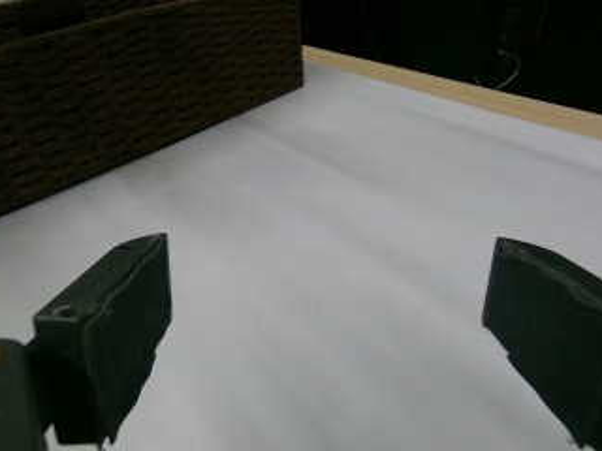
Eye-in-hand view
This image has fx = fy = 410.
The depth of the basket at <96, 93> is 35 centimetres.
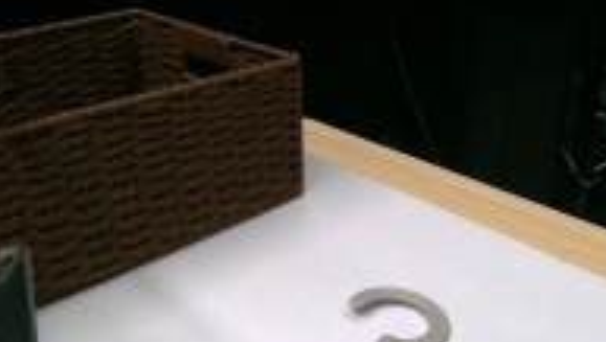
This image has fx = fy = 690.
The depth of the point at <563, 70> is 148 centimetres.
